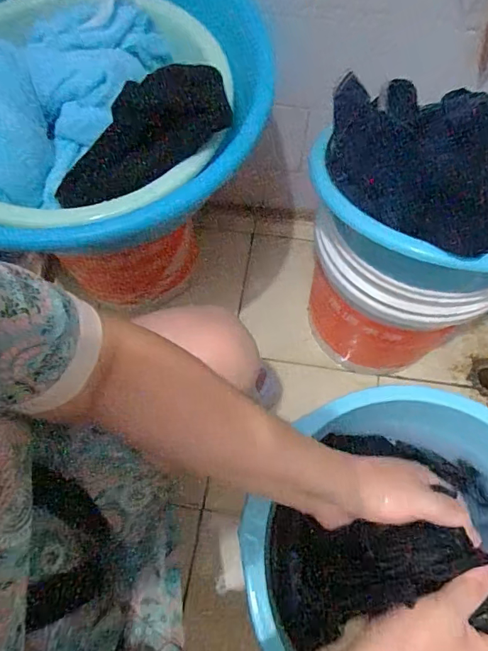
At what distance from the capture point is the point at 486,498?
1.724 feet

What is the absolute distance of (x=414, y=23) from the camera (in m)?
0.649

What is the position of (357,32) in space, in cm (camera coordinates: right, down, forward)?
(16.4, -42.3, 65.4)

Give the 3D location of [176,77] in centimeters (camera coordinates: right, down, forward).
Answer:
(-7.4, -27.1, 49.5)

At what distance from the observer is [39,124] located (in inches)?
19.88

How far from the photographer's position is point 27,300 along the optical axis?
0.296 m

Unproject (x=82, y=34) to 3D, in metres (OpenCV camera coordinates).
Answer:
(-0.183, -0.329, 0.512)

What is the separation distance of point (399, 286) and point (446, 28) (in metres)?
0.400

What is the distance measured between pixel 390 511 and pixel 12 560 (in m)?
0.266

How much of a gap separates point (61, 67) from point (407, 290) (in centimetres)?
48.1

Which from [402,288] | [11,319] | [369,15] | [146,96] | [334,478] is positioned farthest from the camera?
[369,15]

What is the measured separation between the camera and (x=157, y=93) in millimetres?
500

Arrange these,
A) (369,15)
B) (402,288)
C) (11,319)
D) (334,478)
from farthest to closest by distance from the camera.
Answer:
1. (369,15)
2. (402,288)
3. (334,478)
4. (11,319)

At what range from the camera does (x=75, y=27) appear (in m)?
0.515

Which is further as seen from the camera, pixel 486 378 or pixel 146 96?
pixel 486 378

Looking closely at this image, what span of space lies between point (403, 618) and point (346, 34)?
2.335 feet

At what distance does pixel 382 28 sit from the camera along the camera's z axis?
65.3cm

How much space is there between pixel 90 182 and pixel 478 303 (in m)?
0.505

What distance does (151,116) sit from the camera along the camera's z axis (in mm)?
510

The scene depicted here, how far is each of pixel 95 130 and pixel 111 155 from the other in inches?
1.23

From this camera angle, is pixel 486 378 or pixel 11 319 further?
pixel 486 378

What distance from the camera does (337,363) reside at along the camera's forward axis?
911mm

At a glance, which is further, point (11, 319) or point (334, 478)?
point (334, 478)
